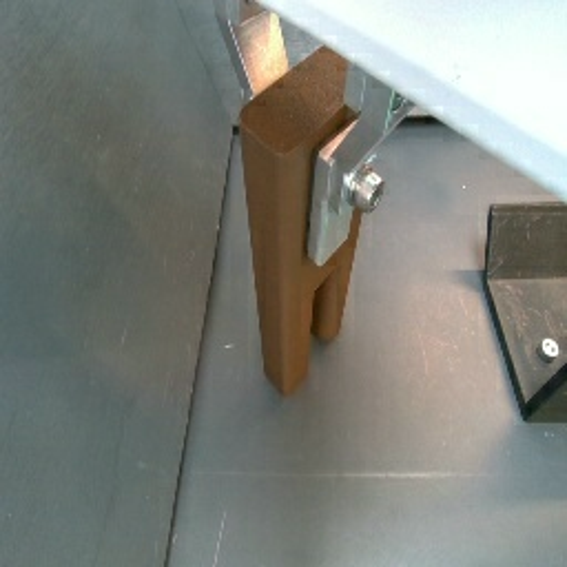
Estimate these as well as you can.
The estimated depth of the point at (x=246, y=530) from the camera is 0.195 m.
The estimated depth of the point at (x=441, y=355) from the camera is 0.234 m.
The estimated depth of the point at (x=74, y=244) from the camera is 0.197 m.
